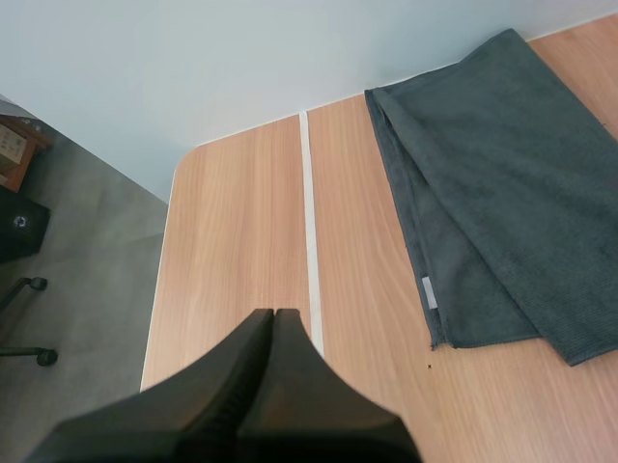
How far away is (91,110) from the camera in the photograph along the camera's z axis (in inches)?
19.95

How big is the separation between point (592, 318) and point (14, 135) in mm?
2394

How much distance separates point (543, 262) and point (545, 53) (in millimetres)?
268

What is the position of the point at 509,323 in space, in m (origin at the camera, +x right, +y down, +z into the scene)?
(0.169, 0.082, 0.325)

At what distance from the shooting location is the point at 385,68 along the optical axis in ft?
1.572

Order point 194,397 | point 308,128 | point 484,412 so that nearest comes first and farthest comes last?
1. point 194,397
2. point 484,412
3. point 308,128

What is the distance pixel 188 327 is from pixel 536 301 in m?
0.367

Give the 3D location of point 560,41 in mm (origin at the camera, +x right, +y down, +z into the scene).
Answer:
(287, -220, 436)

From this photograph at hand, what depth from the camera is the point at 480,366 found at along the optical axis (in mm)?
320

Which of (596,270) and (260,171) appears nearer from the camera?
(596,270)

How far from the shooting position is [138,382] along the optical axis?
123.5 centimetres

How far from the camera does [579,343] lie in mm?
300

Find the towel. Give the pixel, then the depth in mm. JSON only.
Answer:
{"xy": [483, 203], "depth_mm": 380}

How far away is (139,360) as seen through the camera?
1.271 meters

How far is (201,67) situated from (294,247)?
9.84 inches

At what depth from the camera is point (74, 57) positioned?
0.434m

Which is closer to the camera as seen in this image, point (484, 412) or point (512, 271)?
point (484, 412)

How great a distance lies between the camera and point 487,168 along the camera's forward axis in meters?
0.397
